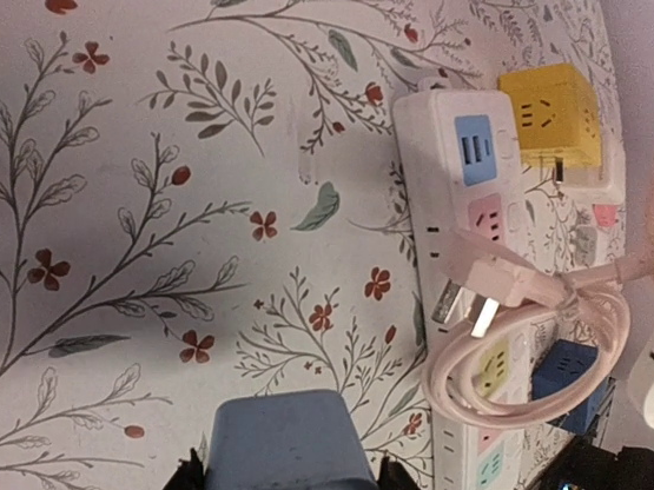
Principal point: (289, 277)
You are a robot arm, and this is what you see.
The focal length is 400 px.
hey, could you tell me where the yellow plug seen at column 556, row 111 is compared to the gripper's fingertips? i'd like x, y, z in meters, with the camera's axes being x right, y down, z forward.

0.166, -0.155, 0.104

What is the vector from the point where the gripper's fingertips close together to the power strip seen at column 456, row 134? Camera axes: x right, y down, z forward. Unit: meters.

0.077, -0.119, 0.075

